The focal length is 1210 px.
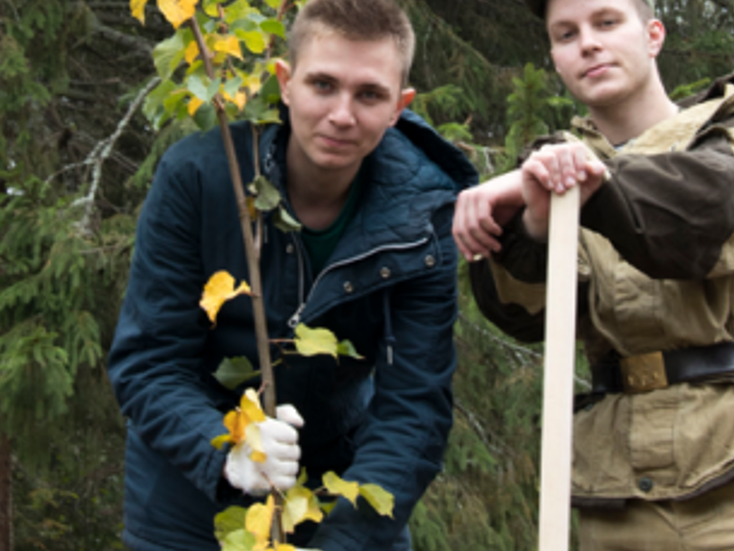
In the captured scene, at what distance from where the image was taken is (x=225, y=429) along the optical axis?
88.9 inches

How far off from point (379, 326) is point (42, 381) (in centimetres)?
267

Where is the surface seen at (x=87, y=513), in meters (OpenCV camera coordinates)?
(-2.23, 1.91, 9.51)

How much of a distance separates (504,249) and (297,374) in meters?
0.49

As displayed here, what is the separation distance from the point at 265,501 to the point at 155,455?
17.3 inches

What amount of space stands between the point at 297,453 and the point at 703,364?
888 mm

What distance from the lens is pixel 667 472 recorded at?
8.03 feet

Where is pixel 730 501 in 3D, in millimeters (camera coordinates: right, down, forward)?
(706, 443, 2417)

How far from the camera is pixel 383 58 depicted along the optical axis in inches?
93.4

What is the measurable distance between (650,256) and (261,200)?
2.33ft

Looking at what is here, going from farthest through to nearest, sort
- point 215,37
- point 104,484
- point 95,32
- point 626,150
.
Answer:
point 104,484
point 95,32
point 626,150
point 215,37

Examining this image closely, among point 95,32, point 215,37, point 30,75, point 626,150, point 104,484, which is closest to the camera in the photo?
point 215,37

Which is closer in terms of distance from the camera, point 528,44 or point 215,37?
point 215,37

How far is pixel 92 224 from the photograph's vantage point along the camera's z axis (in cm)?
536

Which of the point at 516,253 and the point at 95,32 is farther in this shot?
the point at 95,32

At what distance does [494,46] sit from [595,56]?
487 centimetres

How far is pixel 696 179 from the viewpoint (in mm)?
2280

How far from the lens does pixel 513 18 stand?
734cm

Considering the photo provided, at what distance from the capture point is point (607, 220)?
2208mm

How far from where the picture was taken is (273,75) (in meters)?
2.26

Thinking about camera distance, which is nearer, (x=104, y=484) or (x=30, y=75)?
(x=30, y=75)

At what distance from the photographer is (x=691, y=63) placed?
7082mm

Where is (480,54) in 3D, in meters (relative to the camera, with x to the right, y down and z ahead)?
(0.60, -1.19, 6.68)
